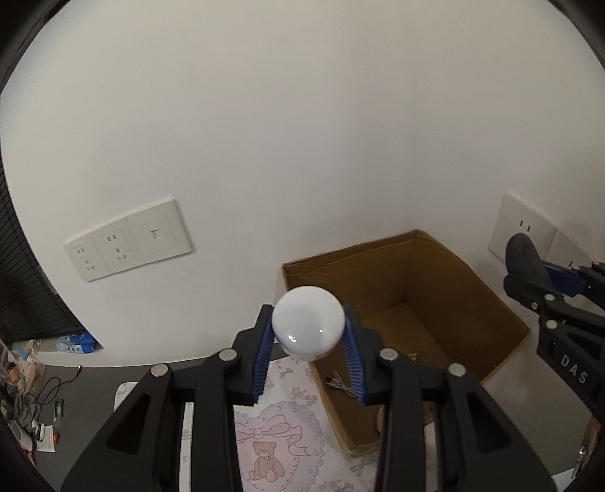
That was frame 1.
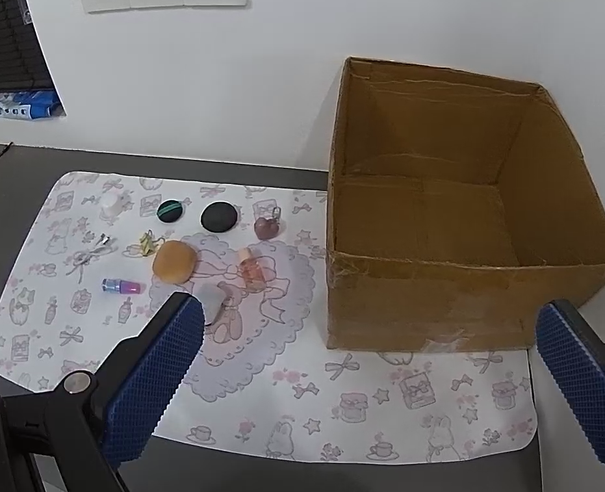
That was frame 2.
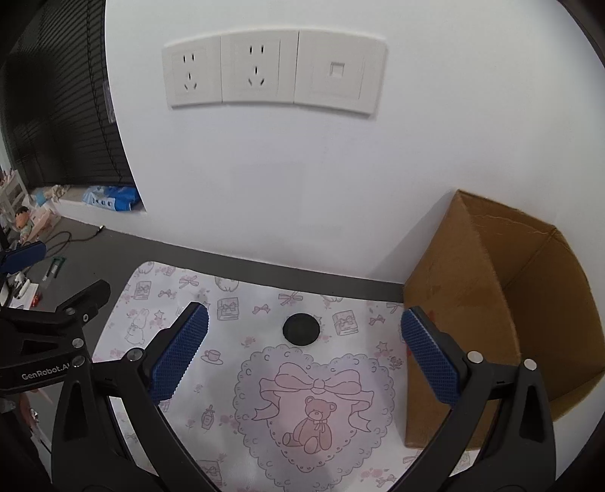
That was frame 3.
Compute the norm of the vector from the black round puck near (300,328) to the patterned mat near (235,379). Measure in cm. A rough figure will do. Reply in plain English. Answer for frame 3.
The distance from the black round puck near (300,328) to the patterned mat near (235,379) is 12 cm.
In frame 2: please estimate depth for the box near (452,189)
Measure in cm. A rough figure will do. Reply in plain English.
Looking through the camera, the box near (452,189) is about 59 cm away.
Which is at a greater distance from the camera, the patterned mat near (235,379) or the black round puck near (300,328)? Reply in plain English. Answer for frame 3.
Of the patterned mat near (235,379) and the black round puck near (300,328), the more distant from the viewpoint is the black round puck.
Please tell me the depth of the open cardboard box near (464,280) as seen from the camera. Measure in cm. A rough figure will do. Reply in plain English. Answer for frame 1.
The distance from the camera to the open cardboard box near (464,280) is 31 cm.
